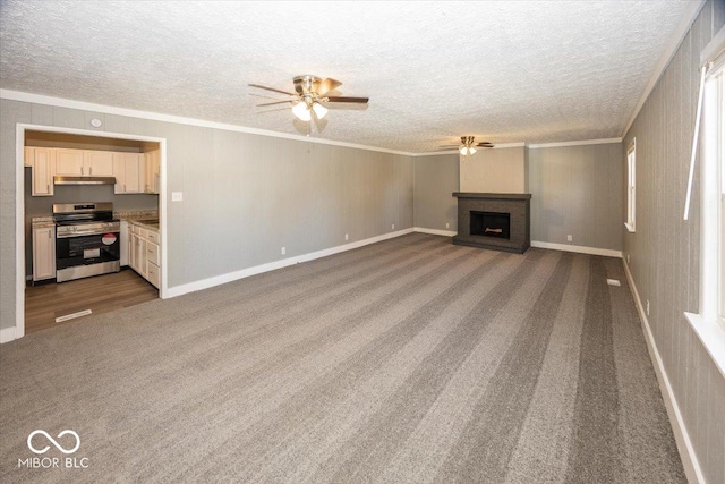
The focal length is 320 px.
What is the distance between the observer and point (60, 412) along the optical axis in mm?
2164

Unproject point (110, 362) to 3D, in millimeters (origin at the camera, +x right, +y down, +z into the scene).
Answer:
(-2204, 1050, 2799)

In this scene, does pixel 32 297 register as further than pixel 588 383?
Yes

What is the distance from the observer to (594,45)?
226 cm

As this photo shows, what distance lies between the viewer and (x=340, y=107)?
12.9 ft

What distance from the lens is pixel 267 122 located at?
16.0 ft

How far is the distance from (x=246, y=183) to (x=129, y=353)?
3.14 meters

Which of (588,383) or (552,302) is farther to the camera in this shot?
(552,302)

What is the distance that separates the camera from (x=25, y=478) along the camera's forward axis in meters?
1.67

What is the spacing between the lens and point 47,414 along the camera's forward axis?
2.14 meters

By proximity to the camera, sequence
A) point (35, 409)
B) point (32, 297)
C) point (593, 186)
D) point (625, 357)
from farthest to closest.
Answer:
point (593, 186) > point (32, 297) > point (625, 357) > point (35, 409)

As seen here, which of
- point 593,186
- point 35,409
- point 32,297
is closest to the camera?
point 35,409

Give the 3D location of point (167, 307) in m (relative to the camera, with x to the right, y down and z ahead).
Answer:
(-2.50, 0.84, 4.10)

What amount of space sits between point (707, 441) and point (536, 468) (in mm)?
756

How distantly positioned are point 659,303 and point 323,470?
9.46 feet

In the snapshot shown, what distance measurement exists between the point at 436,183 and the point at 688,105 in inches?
294

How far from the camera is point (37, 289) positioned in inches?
190

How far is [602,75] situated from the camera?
9.39ft

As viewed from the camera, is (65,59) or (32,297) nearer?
(65,59)

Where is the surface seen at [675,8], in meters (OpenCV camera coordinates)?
(1.74, -1.30, 1.78)

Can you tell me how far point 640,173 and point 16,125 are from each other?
6.68 m

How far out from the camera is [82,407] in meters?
2.21

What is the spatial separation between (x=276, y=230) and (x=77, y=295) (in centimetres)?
300
